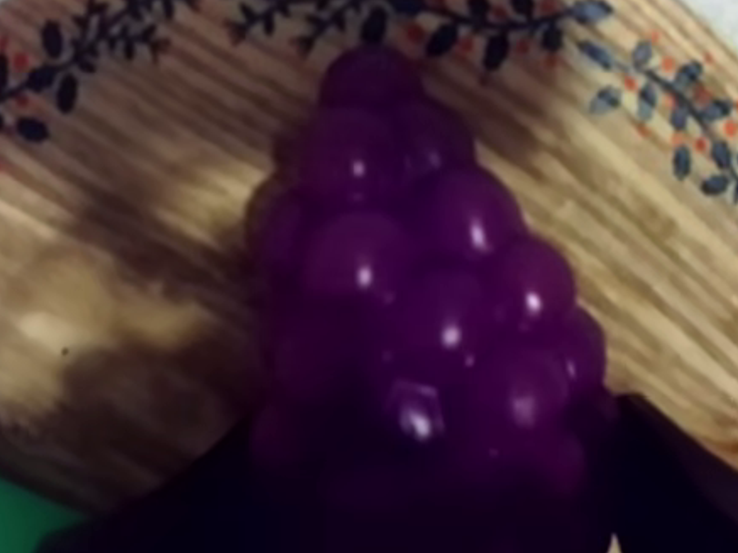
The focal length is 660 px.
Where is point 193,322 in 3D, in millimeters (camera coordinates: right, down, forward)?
(-40, 10, 144)

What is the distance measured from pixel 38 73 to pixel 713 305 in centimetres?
16.8

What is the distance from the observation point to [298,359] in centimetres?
10.3

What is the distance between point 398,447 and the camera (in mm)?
97

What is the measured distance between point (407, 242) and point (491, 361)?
0.89 inches

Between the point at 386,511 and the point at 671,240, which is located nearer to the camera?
the point at 386,511

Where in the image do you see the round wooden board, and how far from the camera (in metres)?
(70, 303), 0.139 metres

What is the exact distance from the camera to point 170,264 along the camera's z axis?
14.0 cm

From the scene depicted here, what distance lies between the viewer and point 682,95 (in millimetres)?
134

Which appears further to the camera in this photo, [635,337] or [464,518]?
[635,337]

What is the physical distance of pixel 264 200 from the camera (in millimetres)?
138

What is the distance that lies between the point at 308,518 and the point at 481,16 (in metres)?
0.103

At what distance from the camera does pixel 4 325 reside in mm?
137

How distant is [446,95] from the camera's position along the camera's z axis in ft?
0.437

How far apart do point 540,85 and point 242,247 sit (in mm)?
73

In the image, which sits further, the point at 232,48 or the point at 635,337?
the point at 635,337

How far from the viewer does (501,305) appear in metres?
0.100

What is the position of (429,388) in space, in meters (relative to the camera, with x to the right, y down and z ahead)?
(0.009, 0.017, 0.097)
